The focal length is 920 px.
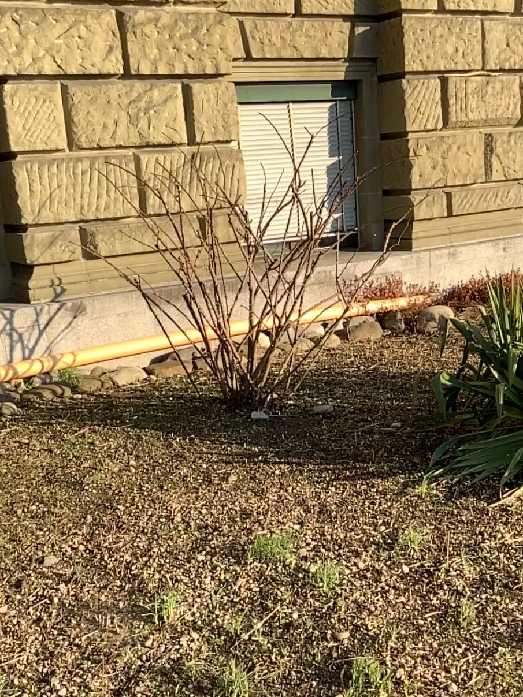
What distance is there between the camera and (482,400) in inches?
176

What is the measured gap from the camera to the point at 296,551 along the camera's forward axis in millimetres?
3397

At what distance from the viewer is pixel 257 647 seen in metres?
2.78

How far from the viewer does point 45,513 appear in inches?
152

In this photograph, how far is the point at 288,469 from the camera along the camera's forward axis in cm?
423

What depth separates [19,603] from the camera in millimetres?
3103

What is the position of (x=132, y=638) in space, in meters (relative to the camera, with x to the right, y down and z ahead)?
(-0.40, 0.90, 2.87)

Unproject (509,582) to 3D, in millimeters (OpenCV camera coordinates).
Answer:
(837, 792, 3074)

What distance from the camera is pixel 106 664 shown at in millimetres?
2738

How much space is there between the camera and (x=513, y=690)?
2.49 metres

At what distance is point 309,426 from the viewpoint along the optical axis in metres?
4.81

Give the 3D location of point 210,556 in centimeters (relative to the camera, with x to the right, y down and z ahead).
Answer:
(-19, 77, 340)
